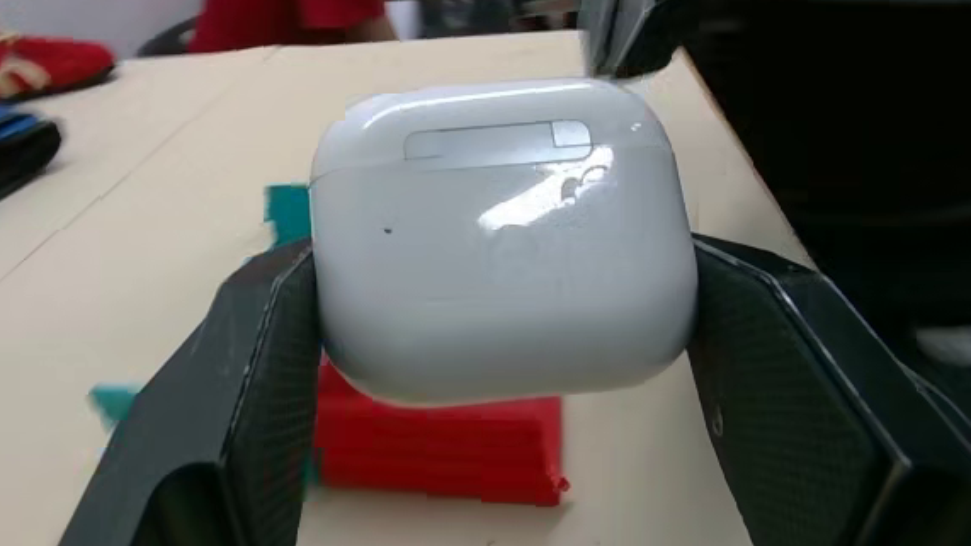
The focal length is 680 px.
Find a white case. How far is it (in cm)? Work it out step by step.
Location: (504, 252)
Opposite edges: (315, 258), (687, 223)
Apparent span = √((687 - 315)² + (258 - 223)²) = 374 px
True span ≈ 5.1 cm
Distance from the camera = focal length · true span / apparent span = 680 · 5.1 / 374 = 9.3 cm
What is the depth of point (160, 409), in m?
0.063
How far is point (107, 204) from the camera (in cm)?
48.2
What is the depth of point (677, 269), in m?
0.088
